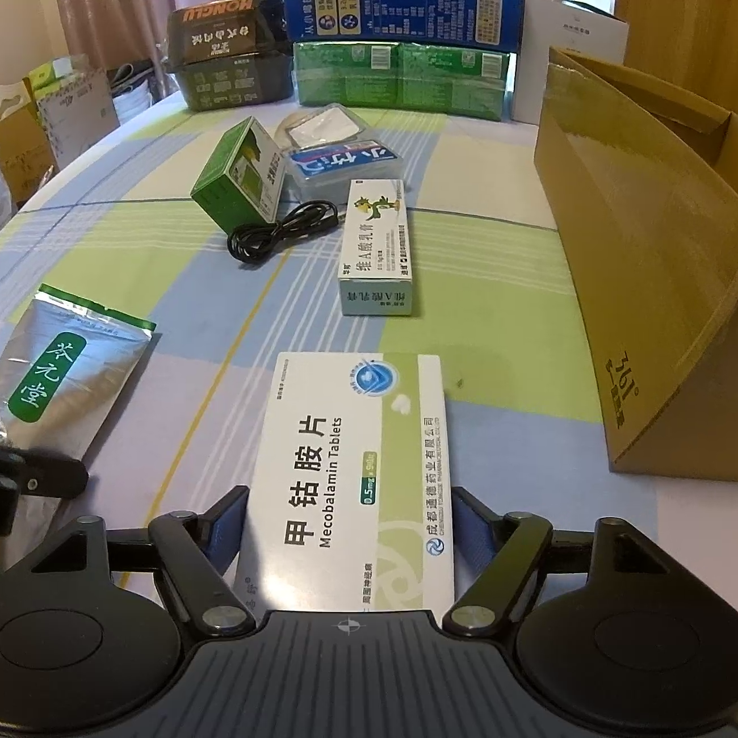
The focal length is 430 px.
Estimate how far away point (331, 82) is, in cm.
43.0
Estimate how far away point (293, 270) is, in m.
0.261
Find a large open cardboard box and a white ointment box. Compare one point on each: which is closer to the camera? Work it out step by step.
Large open cardboard box: pixel (662, 273), depth ≈ 12.8 cm
White ointment box: pixel (378, 244), depth ≈ 23.1 cm
Comparison: 12.8 < 23.1
Closer to the camera: large open cardboard box
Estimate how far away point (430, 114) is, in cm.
43.5
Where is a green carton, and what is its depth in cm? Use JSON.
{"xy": [242, 176], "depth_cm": 25.3}
